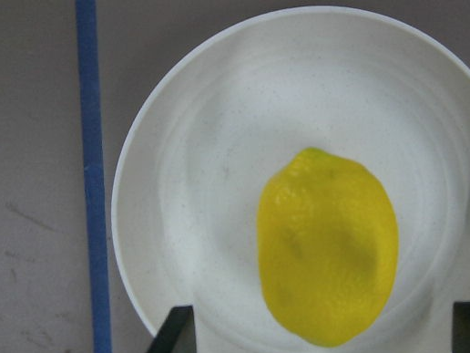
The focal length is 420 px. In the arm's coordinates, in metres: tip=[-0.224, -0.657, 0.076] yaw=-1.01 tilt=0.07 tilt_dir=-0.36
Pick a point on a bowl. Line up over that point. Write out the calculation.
Bowl: at (347, 82)
Spot straight below the gripper: (318, 306)
Offset right in the picture ~ 0.023 m
Offset up in the picture ~ 0.093 m
Picture right, in the arm's axes = (cos(yaw), sin(yaw)) = (cos(-1.01), sin(-1.01)) = (0.532, -0.847)
Picture up, in the arm's axes = (-sin(yaw), cos(yaw)) = (0.847, 0.532)
Move = offset right * picture right + offset up * picture up = 0.023 * (0.532, -0.847) + 0.093 * (0.847, 0.532) = (0.091, 0.030) m
New position = tip + move = (-0.224, -0.657) + (0.091, 0.030) = (-0.133, -0.627) m
Distance to move = sqrt(0.091**2 + 0.030**2) = 0.096 m
Lined up to begin with (within 0.02 m)? 0.096 >= 0.02, so no
